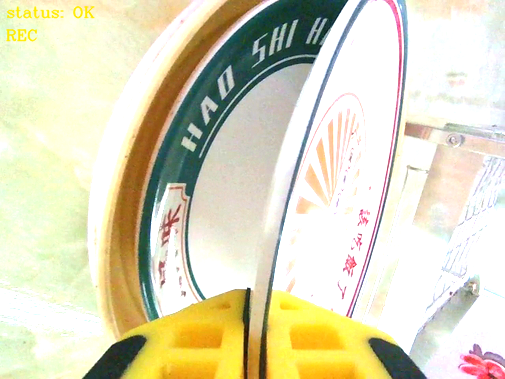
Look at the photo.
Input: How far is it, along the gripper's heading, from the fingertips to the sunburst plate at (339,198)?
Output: Approx. 2.8 inches
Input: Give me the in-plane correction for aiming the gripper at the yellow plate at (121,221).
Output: Left: 1.4 inches, then up: 1.0 inches
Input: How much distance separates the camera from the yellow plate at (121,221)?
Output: Approx. 3.3 inches
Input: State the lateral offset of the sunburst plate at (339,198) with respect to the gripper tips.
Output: Right: 1.7 inches
